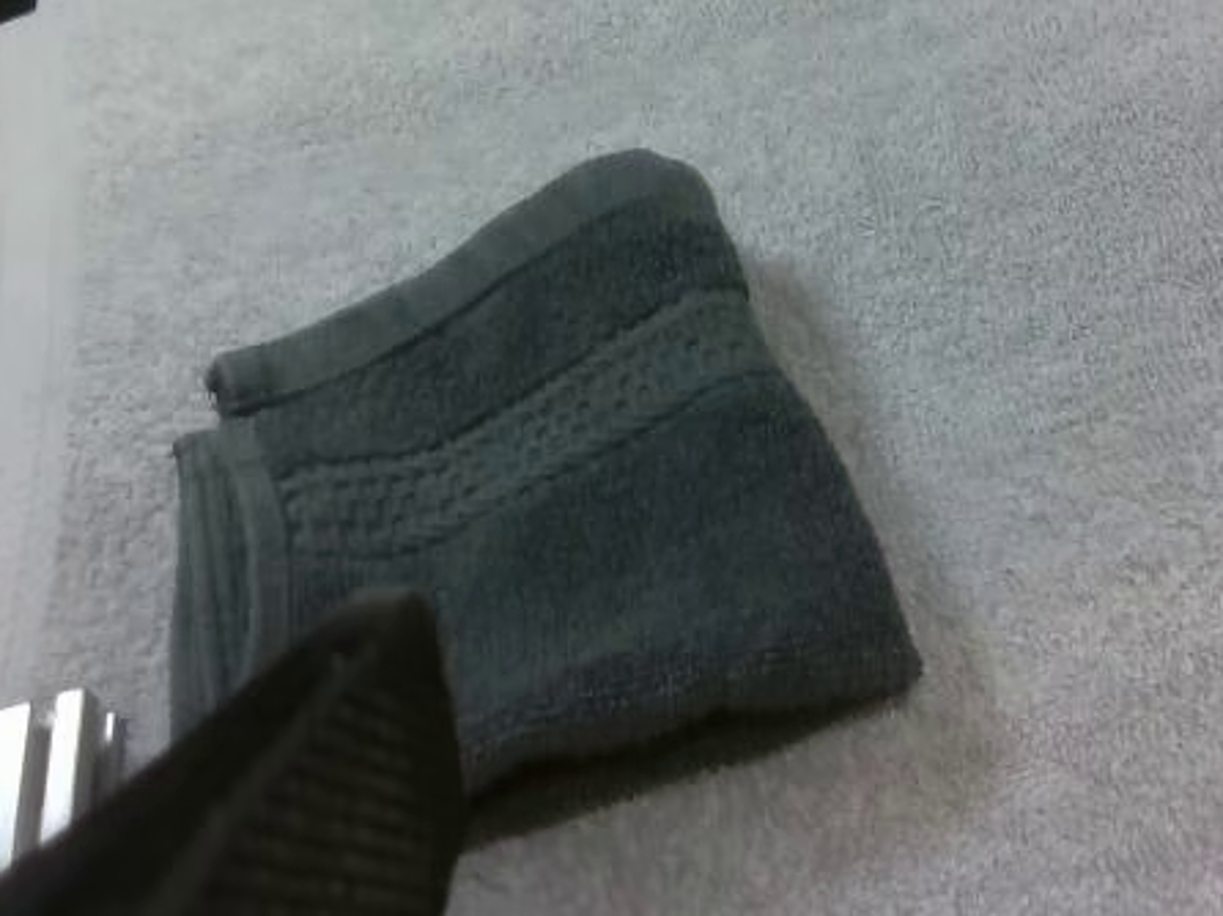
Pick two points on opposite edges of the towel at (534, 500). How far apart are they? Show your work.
Physical span ≈ 14.6 cm
Opposite edges: (174, 627), (805, 405)
Apparent span = √((805 − 174)² + (627 − 405)²) = 669 px
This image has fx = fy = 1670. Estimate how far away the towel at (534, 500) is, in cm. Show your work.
Distance from the camera = focal length × physical span / apparent span = 1670 × 14.6 / 669 = 36.4 cm
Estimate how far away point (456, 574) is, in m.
0.361
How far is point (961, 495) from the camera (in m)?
0.360
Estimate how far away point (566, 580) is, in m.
0.350
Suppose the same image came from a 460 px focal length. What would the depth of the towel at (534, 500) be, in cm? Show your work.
Distance from the camera = focal length × physical span / apparent span = 460 × 14.6 / 669 = 10.0 cm
